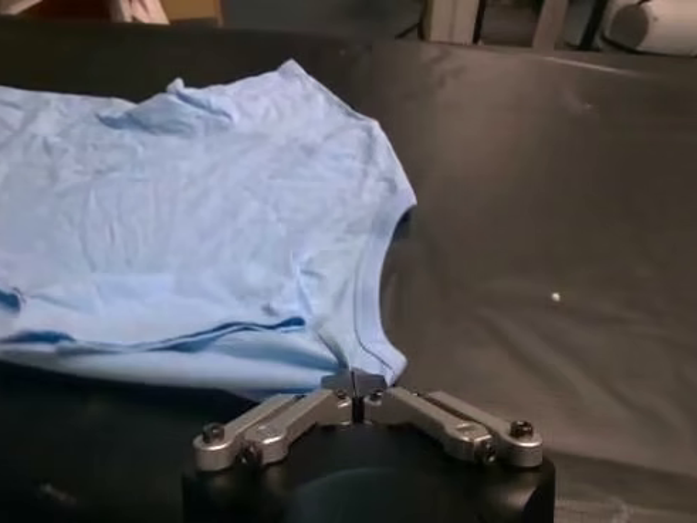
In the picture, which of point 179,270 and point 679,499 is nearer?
point 679,499

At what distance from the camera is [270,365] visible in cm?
26.5

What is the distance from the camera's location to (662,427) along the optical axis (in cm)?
25.9

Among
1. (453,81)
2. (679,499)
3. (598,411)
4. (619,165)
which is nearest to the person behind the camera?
(679,499)

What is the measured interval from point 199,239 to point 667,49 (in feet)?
9.227

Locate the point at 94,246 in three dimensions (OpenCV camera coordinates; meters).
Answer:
(-0.189, -0.011, 0.339)

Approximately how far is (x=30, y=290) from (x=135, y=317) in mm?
84

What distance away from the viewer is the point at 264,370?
0.264 meters

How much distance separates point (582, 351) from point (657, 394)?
0.044 m

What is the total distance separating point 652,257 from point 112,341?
1.220ft

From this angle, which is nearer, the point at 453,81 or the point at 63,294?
the point at 63,294

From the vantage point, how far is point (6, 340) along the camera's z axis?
26.7 centimetres

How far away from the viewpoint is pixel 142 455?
0.805 ft

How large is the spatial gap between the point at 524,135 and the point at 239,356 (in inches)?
13.64

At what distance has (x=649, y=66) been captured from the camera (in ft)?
1.836

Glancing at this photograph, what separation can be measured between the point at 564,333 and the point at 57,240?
1.197 ft

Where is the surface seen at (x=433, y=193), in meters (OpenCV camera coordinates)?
(0.071, -0.056, 0.397)

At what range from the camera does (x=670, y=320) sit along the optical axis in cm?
31.0

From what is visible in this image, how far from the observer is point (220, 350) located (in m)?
0.267

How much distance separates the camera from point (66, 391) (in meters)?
0.269

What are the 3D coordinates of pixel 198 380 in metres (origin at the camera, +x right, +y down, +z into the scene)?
(-0.084, 0.066, 0.256)

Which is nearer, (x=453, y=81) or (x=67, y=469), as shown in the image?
(x=67, y=469)

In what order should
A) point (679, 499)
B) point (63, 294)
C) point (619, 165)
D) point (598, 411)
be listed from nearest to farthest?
point (679, 499), point (598, 411), point (63, 294), point (619, 165)
